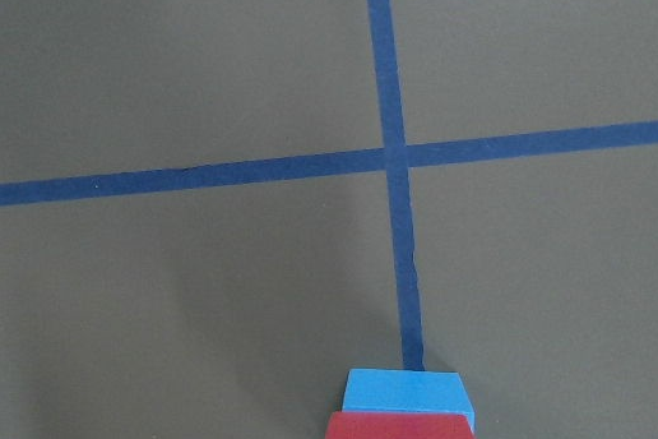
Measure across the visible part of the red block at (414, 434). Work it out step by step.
Real size ≈ 4.9 cm
Endpoints: (326, 438), (472, 433)
Size in the image = √((472 - 326)² + (438 - 433)²) = 146 px
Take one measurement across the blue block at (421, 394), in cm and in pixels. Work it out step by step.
Real size ≈ 5.1 cm
Endpoints: (347, 383), (469, 402)
Size in the image = √((469 - 347)² + (402 - 383)²) = 123 px
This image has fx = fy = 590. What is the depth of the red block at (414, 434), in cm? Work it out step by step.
Distance = focal length · real size / size in the image = 590 · 4.9 / 146 = 19.8 cm
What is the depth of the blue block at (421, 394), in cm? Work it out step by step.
Distance = focal length · real size / size in the image = 590 · 5.1 / 123 = 24.5 cm
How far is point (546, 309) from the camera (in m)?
0.27
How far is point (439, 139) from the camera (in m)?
0.27
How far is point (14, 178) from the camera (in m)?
0.27
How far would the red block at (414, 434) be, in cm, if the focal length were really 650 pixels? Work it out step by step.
Distance = focal length · real size / size in the image = 650 · 4.9 / 146 = 21.8 cm
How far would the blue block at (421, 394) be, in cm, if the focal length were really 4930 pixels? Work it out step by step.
Distance = focal length · real size / size in the image = 4930 · 5.1 / 123 = 204.4 cm
